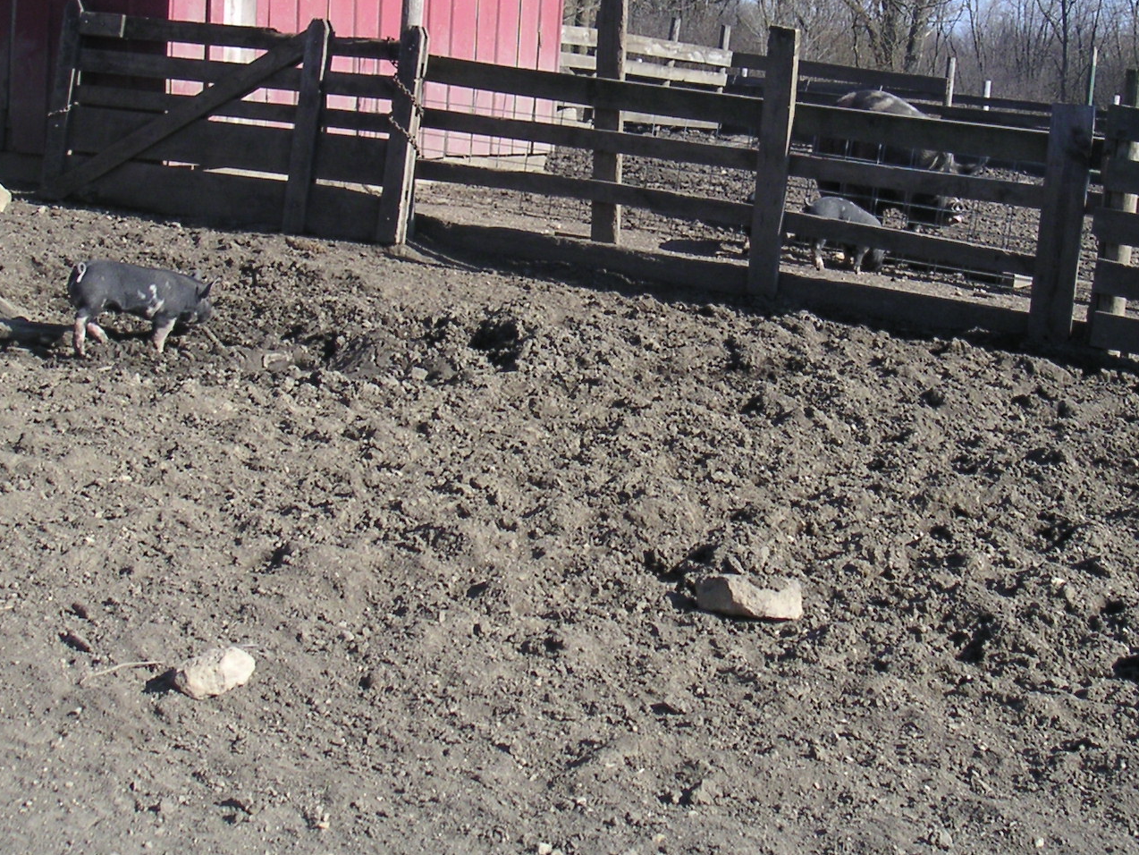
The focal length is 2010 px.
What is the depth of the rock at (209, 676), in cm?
420.9
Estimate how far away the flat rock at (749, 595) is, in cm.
481.5
